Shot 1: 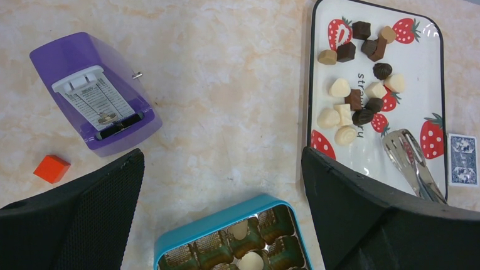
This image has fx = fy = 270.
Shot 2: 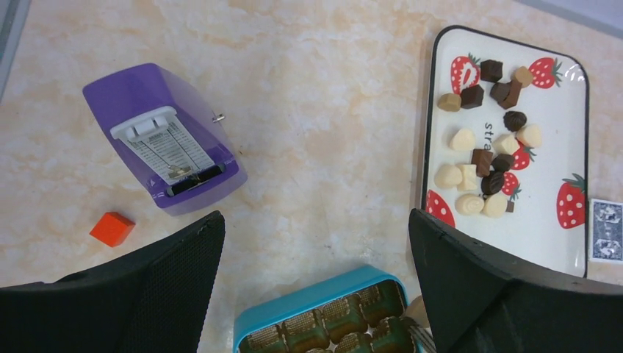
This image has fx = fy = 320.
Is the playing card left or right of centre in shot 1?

right

